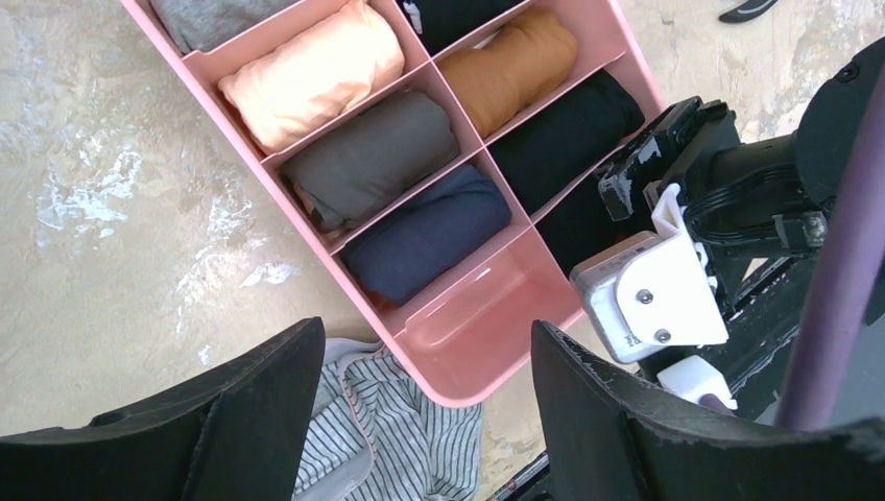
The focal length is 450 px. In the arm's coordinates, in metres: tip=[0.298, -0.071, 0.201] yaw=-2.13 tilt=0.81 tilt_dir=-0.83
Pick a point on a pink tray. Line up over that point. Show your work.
Pink tray: at (456, 334)
Going straight down, the gripper lands at: (375, 278)
Gap right in the image ≈ 0.068 m
Gap up in the image ≈ -0.051 m
Image right, in the arm's axes = (cos(yaw), sin(yaw)) = (cos(-2.13), sin(-2.13)) = (-0.531, -0.848)
Image up, in the arm's axes = (-sin(yaw), cos(yaw)) = (0.848, -0.531)
Move = gap right · image right + gap up · image up = 0.068 · (-0.531, -0.848) + (-0.051) · (0.848, -0.531) = (-0.079, -0.031) m
Target = tip + move = (0.298, -0.071) + (-0.079, -0.031) = (0.219, -0.102) m
Length of the move = √((-0.079)² + (-0.031)²) = 0.085 m
Lined up already (within 0.02 m)? 0.085 ≥ 0.02, so no
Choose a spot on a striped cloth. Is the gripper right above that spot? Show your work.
Striped cloth: at (391, 446)
Going straight down, the gripper lands at: (375, 278)
Gap right in the image ≈ 0.018 m
Gap up in the image ≈ -0.135 m
Image right, in the arm's axes = (cos(yaw), sin(yaw)) = (cos(-2.13), sin(-2.13)) = (-0.531, -0.848)
Image up, in the arm's axes = (-sin(yaw), cos(yaw)) = (0.848, -0.531)
Move = gap right · image right + gap up · image up = 0.018 · (-0.531, -0.848) + (-0.135) · (0.848, -0.531) = (-0.124, 0.056) m
Target = tip + move = (0.298, -0.071) + (-0.124, 0.056) = (0.174, -0.015) m
Length of the move = √((-0.124)² + 0.056²) = 0.136 m
Lined up (within 0.02 m)? 0.136 ≥ 0.02, so no
